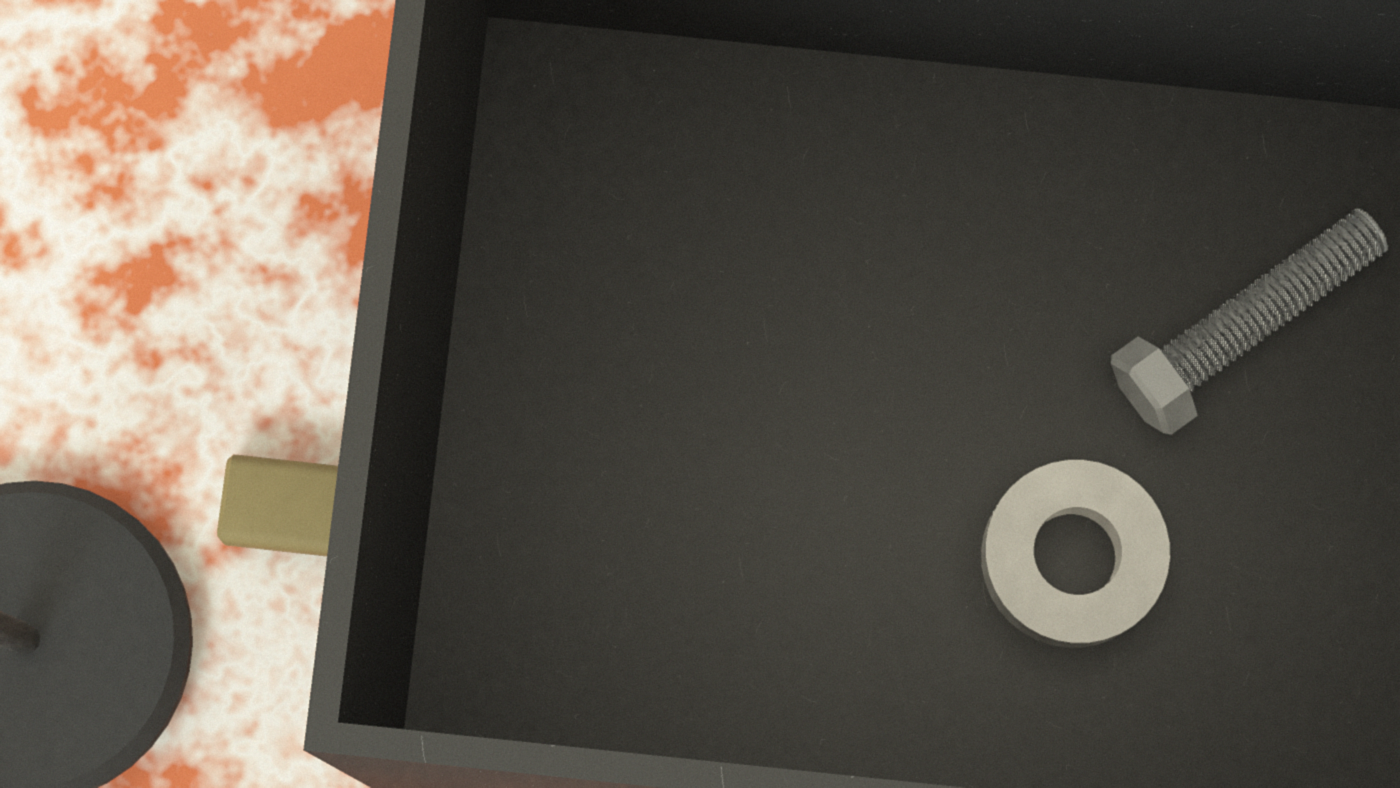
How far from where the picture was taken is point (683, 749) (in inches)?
47.07

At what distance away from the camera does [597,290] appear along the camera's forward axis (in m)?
1.22

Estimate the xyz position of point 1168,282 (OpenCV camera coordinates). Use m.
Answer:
(0.174, -0.041, 1.226)

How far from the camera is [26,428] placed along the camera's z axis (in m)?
1.22

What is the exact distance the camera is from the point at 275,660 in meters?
1.20

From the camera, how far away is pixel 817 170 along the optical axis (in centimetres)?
123.2

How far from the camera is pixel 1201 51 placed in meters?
1.19

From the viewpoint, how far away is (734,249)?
1227 millimetres

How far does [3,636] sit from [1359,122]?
530mm

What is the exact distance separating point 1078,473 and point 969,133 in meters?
0.14

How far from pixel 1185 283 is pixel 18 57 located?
0.45 m

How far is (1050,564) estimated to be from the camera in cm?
120.7

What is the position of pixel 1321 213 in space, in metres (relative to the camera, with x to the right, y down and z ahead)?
(0.231, -0.067, 1.230)

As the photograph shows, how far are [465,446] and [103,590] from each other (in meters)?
0.14
